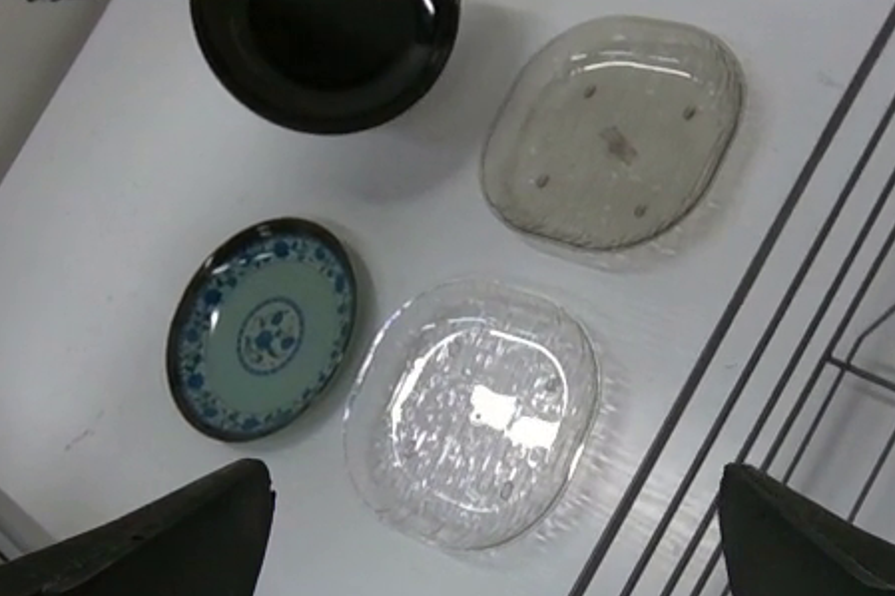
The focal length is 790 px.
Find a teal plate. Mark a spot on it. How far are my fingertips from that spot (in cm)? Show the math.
Where the fingertips would meet: at (491, 479), depth ≈ 14.9 cm
Teal plate: at (262, 323), depth ≈ 51.0 cm
Forward = object depth − fingertip depth = 51.0 − 14.9 = 36.1 cm
Right of the fingertips ≈ -16.4 cm
Down from the fingertips ≈ -5.5 cm
Straight-line distance = √(forward² + right² + down²) = √(36.1² + (-16.4)² + (-5.5)²) = 40.0 cm
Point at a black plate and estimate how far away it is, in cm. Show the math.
Location: (329, 24)
Opposite edges: (194, 19), (457, 19)
Size in the image = 457 − 194 = 263 px
Real size ≈ 14.6 cm
Distance = focal length × real size / size in the image = 790 × 14.6 / 263 = 43.9 cm
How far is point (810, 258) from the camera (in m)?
0.344
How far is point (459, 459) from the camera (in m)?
0.427
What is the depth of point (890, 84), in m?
0.395
